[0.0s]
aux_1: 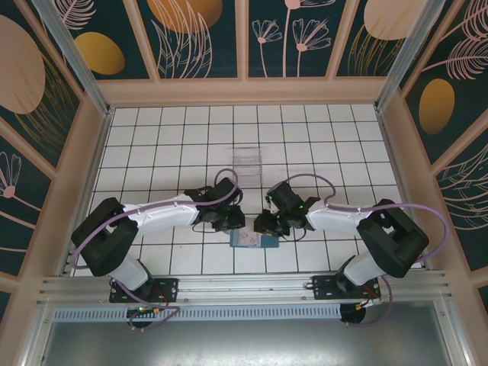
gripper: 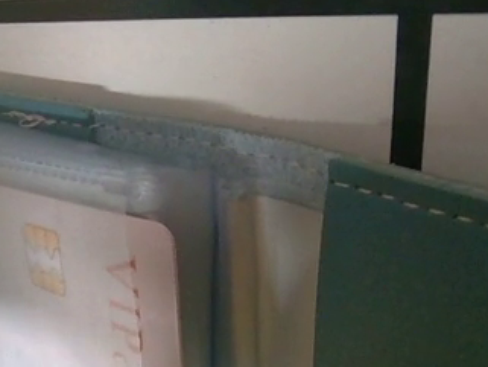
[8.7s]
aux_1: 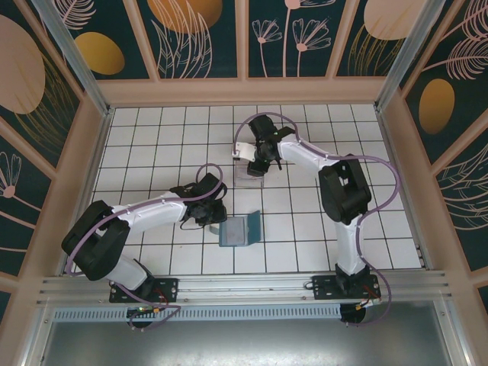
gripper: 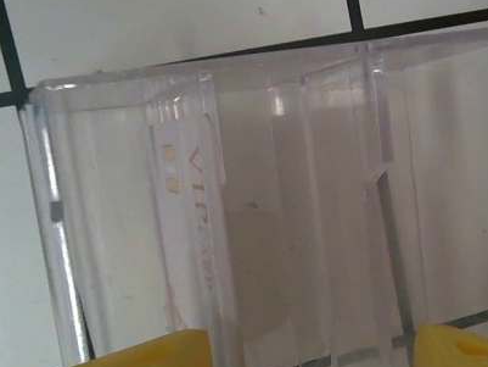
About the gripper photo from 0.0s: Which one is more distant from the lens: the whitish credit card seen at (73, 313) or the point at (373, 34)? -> The whitish credit card seen at (73, 313).
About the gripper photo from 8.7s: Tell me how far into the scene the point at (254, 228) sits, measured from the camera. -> ~14.7 cm.
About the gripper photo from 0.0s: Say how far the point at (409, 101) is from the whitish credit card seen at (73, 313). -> ~6.1 cm.
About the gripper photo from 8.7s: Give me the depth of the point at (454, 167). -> ~15.1 cm.
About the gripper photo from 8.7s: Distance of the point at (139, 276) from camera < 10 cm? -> No.
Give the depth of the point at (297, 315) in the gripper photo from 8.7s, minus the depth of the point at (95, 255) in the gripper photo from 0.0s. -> 6.2 cm.
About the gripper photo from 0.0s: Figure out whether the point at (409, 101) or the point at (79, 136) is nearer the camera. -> The point at (409, 101).
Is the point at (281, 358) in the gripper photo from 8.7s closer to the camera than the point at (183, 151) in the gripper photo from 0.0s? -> No.
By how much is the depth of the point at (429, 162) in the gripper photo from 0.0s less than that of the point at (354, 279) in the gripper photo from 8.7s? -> 7.9 cm.
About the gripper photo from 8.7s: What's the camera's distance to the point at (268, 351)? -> ~15.2 cm.
